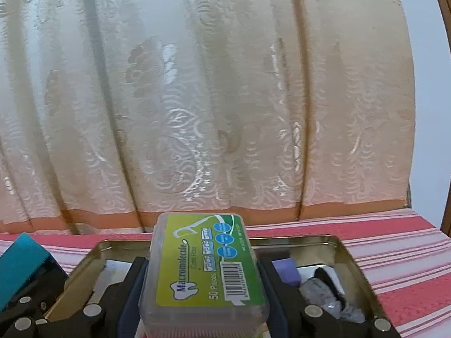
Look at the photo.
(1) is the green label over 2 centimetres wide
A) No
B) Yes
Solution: B)
